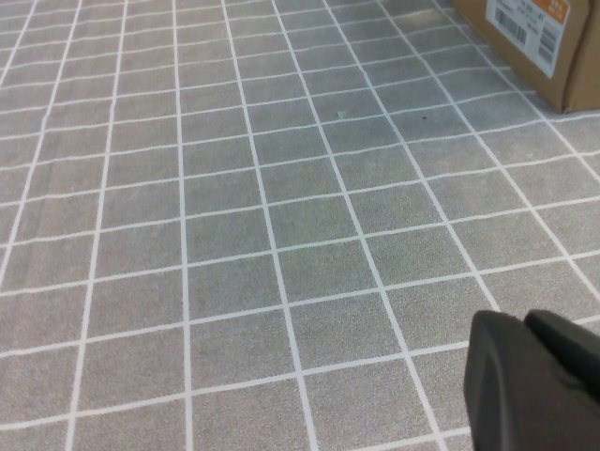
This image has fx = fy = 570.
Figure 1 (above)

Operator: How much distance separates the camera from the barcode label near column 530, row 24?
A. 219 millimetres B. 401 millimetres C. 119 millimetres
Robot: B.
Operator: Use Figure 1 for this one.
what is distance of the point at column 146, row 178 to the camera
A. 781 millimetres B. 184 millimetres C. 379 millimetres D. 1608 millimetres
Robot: C.
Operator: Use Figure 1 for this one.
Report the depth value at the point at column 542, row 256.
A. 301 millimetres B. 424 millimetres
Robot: A.
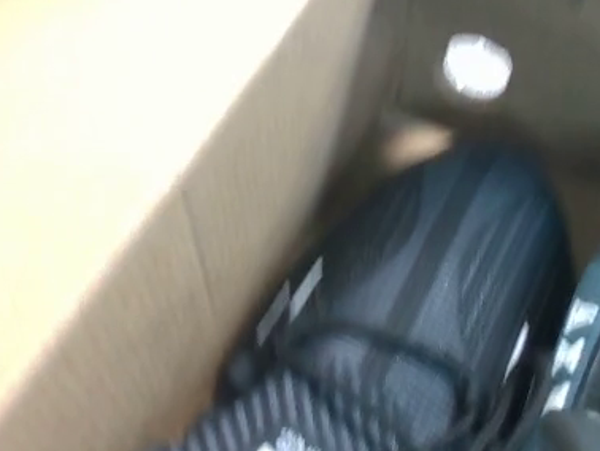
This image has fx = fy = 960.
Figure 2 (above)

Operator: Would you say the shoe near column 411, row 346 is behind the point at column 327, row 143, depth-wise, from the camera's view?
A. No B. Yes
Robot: A.
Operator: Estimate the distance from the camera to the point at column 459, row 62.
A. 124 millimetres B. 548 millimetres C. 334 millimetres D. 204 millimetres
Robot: C.
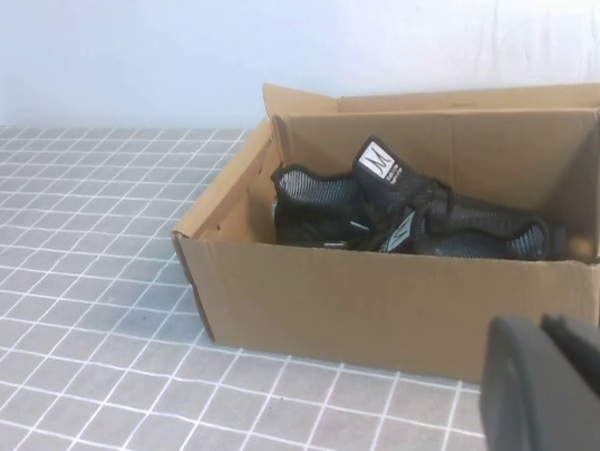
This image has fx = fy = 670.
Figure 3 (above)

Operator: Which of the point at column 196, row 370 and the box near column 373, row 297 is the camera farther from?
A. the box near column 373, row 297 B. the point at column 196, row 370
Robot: B.
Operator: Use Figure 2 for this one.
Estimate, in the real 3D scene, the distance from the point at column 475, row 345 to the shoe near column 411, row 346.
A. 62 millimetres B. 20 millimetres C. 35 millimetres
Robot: B.
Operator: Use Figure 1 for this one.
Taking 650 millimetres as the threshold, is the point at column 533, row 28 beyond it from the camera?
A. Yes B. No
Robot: B.
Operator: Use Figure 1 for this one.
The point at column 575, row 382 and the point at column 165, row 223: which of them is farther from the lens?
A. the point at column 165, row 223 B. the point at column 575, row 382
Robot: A.
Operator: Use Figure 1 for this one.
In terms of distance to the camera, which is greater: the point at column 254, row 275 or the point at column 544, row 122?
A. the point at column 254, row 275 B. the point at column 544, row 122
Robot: B.
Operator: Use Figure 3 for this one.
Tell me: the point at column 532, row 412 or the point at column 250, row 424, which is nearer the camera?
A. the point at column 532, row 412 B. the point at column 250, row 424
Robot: A.
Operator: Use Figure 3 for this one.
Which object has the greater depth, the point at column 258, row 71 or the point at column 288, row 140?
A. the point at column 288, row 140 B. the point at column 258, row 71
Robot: B.
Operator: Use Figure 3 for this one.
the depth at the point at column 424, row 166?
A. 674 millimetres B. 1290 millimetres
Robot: A.
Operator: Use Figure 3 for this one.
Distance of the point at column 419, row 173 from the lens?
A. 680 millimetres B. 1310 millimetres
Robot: A.
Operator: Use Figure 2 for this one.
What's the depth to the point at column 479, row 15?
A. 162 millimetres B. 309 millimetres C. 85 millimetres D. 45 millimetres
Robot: B.
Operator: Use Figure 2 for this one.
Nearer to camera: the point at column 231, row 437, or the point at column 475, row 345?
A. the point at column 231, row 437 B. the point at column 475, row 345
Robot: A.
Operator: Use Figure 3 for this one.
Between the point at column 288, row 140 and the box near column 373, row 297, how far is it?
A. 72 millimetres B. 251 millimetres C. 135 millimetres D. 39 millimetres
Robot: B.
